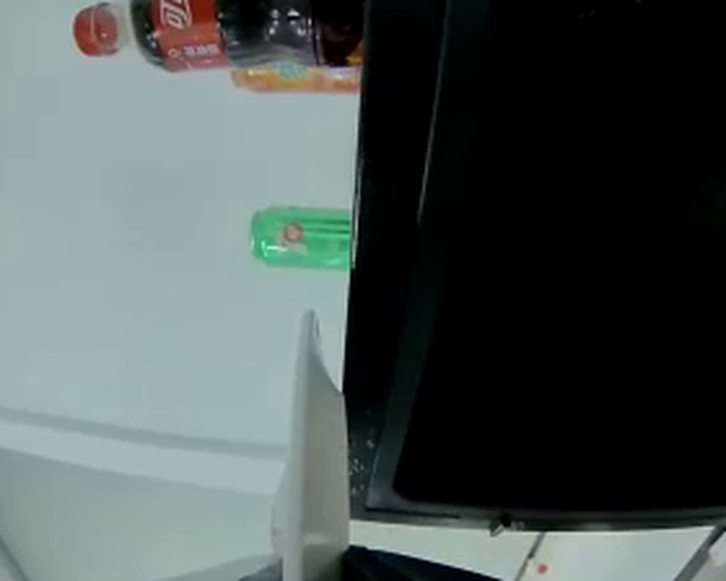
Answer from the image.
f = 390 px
**Tell me the depth offset from pixel (270, 169) to pixel (76, 491). (in centimeters)**
39.9 centimetres

**Tell me the depth offset from pixel (146, 348) to pixel (255, 543). (in centimeters)**
33.4 centimetres

**Tell me the depth offset from pixel (330, 133) to pixel (92, 403). (in centimeters)**
13.0 centimetres

**I'd like the distance from the camera to pixel (71, 530). (in centimeters)**
99.3 centimetres

**Estimate, in the real 3D scene, the distance from pixel (330, 133) to pixel (255, 543). (in centimeters)**
105.4 centimetres

**What is the direct line distance between pixel (92, 403) and pixel (76, 491) in centimeters?**
60.8 centimetres

